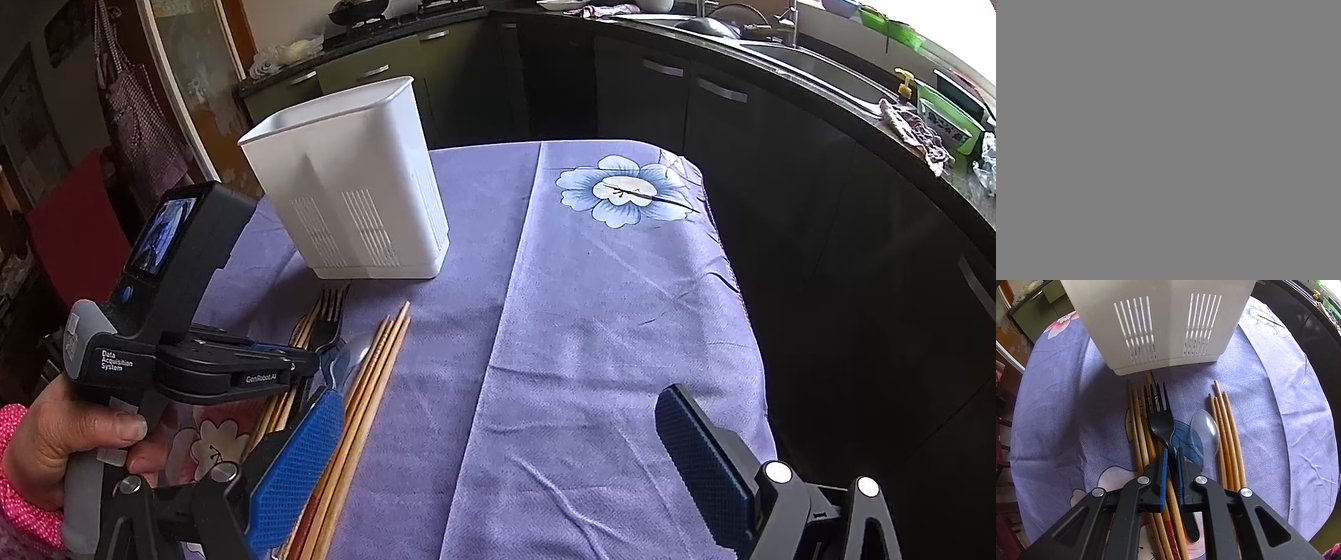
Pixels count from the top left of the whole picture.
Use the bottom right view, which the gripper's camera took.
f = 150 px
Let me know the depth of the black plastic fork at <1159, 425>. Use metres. 0.138 m.
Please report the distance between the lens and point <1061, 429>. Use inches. 5.7 in.
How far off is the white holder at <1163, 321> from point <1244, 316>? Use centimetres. 22.3 cm.
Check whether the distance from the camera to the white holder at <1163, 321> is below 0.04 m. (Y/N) N.
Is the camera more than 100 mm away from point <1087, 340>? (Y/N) Y.
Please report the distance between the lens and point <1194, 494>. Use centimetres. 7.1 cm.
